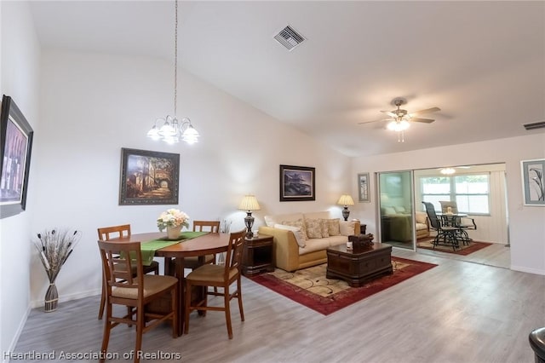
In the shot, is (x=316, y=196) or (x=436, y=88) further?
(x=316, y=196)

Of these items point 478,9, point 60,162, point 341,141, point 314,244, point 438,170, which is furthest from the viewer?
point 438,170

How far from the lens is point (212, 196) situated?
180 inches

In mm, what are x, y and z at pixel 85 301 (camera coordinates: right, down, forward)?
(-2397, 1534, 3299)

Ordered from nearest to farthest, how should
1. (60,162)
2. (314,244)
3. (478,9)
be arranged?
(478,9), (60,162), (314,244)

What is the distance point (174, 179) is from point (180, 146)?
55 centimetres

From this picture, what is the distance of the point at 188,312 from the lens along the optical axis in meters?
2.53

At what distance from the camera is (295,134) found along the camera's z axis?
5.86 metres

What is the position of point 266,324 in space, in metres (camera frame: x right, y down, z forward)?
(-0.07, 1.50, 2.71)

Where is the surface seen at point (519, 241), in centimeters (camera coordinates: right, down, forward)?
(430, 105, 448)

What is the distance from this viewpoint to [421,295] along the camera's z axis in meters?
3.45

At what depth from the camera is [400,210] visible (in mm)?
6371

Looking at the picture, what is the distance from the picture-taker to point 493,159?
4754 mm

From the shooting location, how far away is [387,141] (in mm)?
5699

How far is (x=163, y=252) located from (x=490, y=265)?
19.0 feet

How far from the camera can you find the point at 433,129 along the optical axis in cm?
480

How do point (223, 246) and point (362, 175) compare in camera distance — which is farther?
point (362, 175)

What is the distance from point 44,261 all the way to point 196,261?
1818 mm

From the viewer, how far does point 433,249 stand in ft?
21.0

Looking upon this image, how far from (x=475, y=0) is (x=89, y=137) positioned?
181 inches

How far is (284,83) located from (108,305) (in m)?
3.64

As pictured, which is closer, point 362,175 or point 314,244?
point 314,244

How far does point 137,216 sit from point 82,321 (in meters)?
1.44
